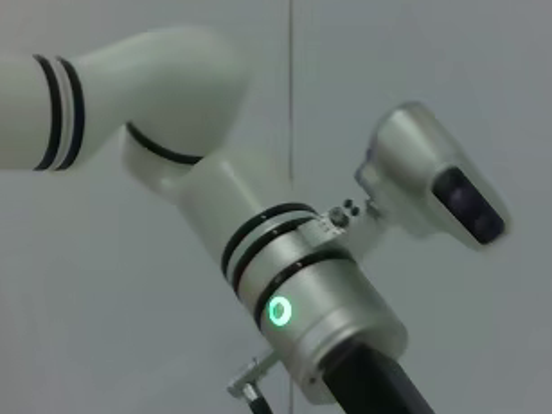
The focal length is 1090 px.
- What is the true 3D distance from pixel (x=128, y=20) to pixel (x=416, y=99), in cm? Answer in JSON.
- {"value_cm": 21.1}
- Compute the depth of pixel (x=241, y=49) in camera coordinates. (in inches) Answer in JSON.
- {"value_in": 30.4}
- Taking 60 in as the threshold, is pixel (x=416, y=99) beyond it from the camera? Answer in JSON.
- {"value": false}
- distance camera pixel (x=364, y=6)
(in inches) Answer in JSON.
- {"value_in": 30.8}
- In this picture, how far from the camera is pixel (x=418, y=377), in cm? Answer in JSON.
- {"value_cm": 80.0}
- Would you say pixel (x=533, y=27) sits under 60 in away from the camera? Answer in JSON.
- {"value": true}
